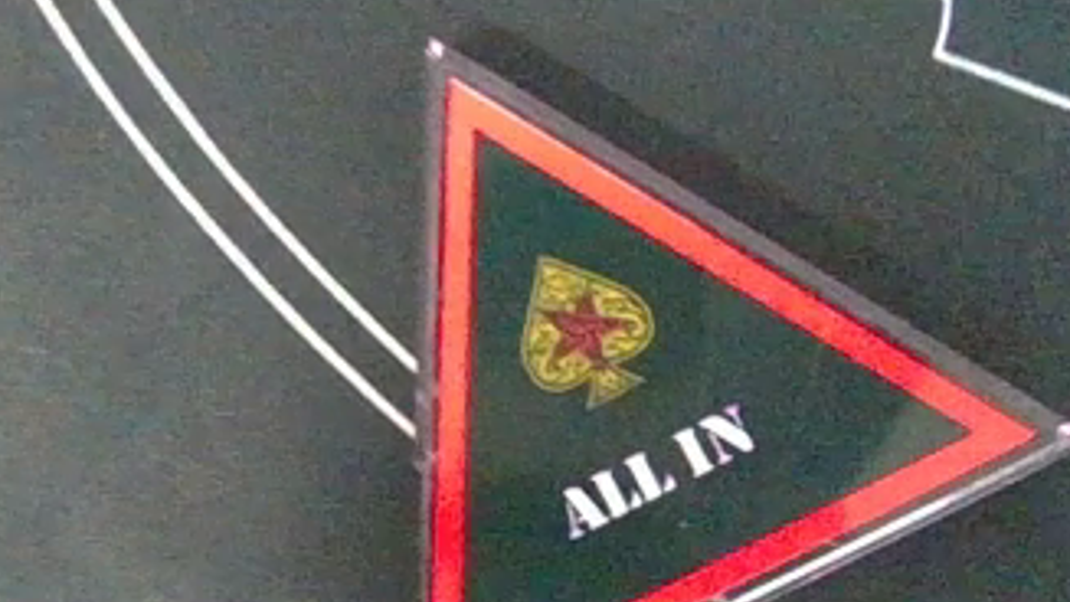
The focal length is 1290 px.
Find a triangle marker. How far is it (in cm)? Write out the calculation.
Location: (675, 426)
Endpoints: (420, 403), (1061, 421)
Apparent span = √((1061 − 420)² + (421 − 403)²) = 641 px
Physical span ≈ 6.0 cm
Depth = focal length × physical span / apparent span = 1290 × 6.0 / 641 = 12.1 cm
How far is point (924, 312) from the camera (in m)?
0.12
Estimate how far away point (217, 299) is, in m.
0.13
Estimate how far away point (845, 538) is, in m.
0.12
